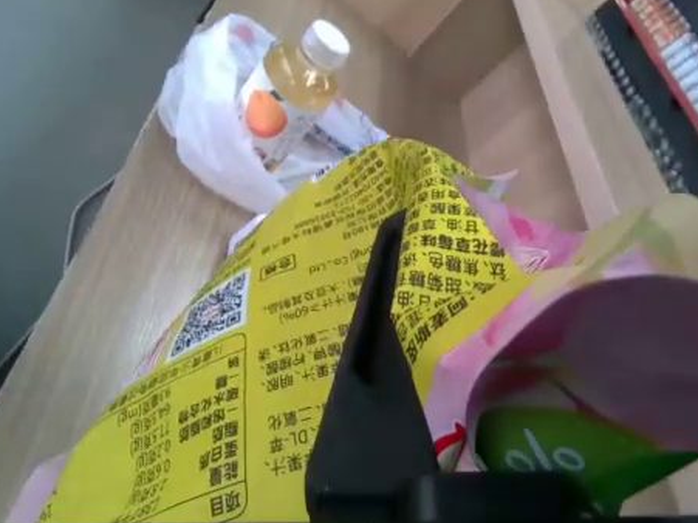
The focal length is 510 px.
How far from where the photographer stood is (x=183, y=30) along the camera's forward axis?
176.7 centimetres

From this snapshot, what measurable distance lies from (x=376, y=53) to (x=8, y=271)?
842 millimetres

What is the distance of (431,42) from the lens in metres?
0.930

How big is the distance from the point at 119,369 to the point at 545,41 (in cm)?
57.2

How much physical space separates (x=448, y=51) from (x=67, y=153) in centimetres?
93.9

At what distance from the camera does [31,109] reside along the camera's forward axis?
127.2 centimetres

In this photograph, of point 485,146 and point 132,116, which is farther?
point 132,116

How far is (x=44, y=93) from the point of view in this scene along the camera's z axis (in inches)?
51.79

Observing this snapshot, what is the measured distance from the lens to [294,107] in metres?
0.448

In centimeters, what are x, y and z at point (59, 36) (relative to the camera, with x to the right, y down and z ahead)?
(-78.7, -61.6, 143.1)

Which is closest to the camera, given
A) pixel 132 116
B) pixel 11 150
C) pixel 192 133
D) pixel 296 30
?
pixel 192 133

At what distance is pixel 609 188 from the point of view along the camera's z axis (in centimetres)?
41.5

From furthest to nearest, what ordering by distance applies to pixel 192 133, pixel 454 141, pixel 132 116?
1. pixel 132 116
2. pixel 454 141
3. pixel 192 133

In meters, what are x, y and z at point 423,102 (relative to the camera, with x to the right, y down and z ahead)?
(0.138, -0.291, 0.918)

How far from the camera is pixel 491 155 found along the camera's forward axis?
0.859 m

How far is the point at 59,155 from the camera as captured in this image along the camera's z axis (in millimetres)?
1258

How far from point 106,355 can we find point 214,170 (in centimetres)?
18.9

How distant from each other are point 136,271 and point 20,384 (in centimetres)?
11.4

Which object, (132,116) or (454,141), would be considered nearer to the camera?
(454,141)

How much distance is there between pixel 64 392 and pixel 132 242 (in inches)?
5.11

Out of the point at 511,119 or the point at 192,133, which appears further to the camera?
the point at 511,119

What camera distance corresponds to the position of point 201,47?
48.8 cm

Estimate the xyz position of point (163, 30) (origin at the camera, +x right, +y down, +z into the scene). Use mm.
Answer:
(-611, -768, 1714)
